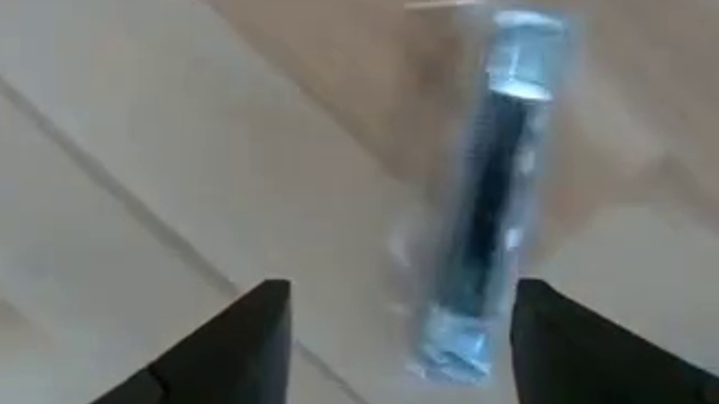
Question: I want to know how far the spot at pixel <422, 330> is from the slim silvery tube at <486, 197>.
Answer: 34 mm

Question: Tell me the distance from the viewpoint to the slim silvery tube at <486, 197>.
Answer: 151 mm

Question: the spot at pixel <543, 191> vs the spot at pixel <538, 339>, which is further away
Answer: the spot at pixel <543, 191>

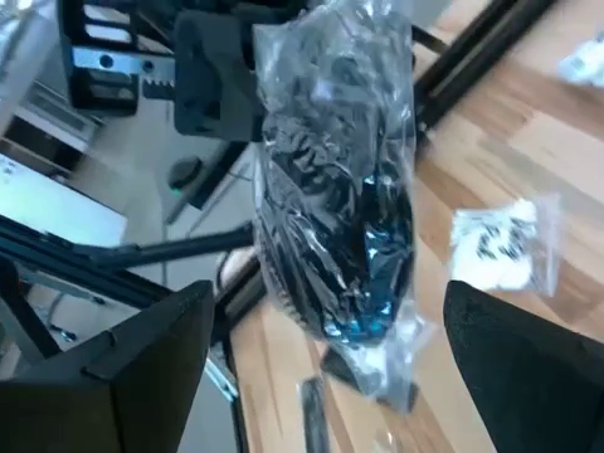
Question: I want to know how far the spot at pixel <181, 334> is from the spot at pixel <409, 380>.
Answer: 344 mm

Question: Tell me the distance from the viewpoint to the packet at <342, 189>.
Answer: 130 mm

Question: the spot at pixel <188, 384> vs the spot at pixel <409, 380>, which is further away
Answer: the spot at pixel <409, 380>

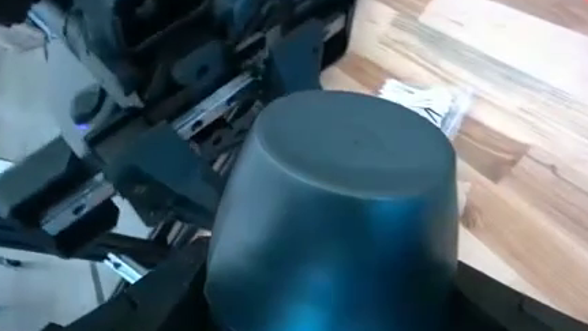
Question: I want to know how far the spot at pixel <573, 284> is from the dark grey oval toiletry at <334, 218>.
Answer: 325 mm

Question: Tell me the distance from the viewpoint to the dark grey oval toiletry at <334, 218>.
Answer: 68 mm

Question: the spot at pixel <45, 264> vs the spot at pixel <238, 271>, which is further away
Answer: the spot at pixel <45, 264>

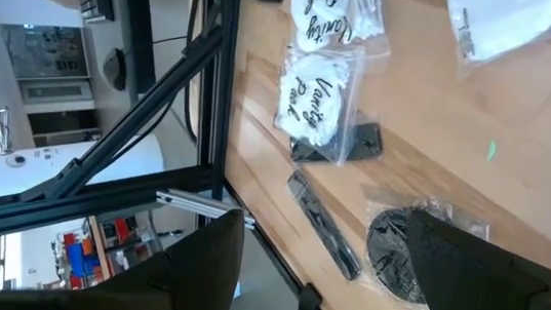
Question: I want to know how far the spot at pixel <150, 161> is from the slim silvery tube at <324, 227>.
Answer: 4066 mm

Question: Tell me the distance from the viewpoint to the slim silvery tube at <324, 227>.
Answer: 335 mm

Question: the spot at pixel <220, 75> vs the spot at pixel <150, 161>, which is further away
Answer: the spot at pixel <150, 161>

